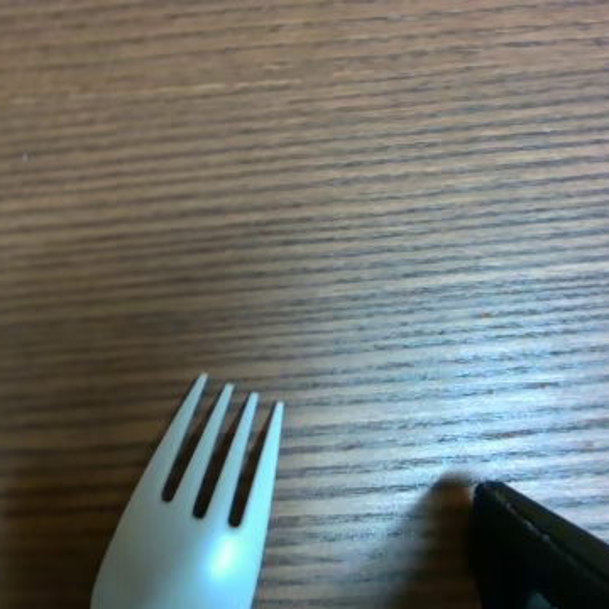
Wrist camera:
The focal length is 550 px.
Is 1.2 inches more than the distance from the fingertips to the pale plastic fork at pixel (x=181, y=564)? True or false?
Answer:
True
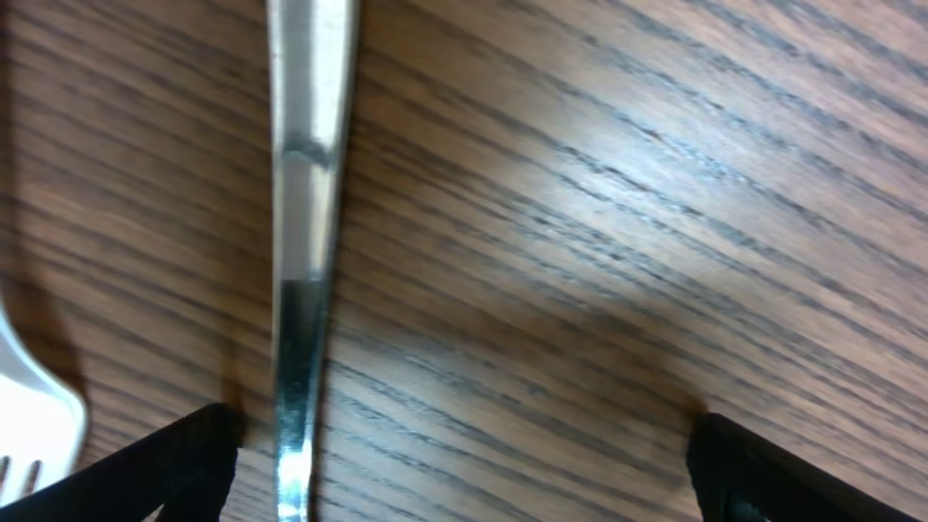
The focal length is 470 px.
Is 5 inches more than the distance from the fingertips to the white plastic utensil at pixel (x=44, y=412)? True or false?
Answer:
True
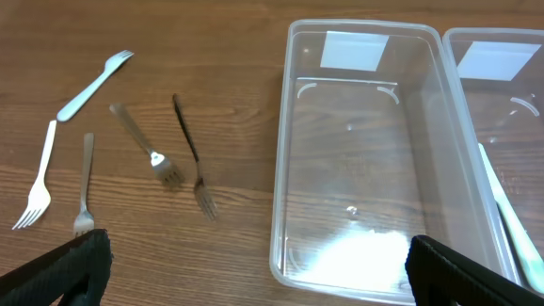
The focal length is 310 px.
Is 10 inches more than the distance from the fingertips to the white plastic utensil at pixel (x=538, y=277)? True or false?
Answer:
False
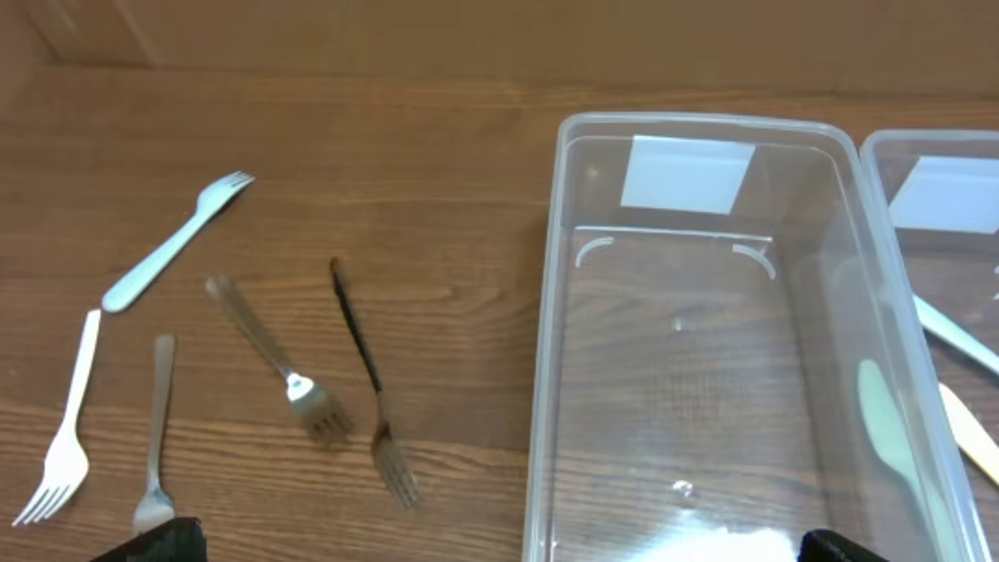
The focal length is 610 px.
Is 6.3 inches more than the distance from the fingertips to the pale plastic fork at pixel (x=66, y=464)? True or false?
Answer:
False
